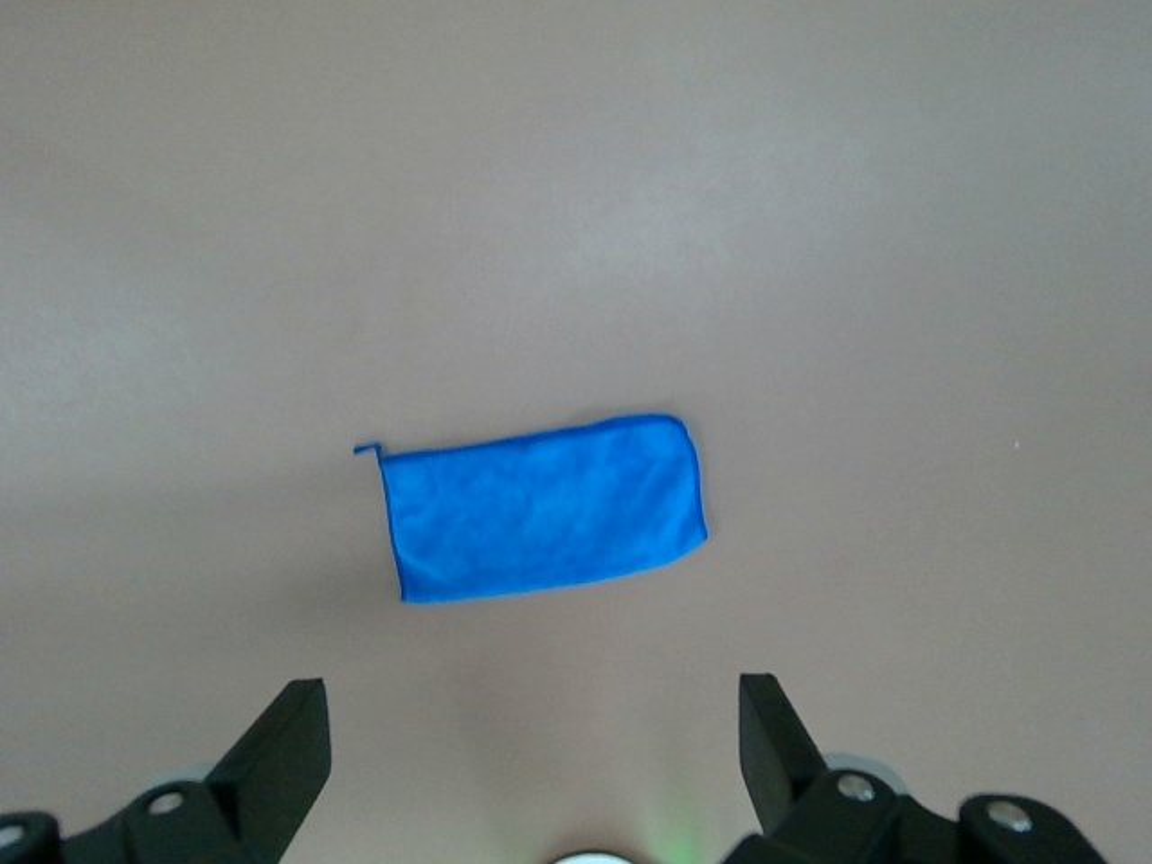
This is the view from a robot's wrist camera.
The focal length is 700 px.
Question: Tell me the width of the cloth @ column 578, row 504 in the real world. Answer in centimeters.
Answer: Close to 15.0 centimeters.

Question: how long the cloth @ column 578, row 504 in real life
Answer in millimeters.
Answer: Best guess, 294 millimeters.

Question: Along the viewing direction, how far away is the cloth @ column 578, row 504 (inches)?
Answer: About 25.7 inches.

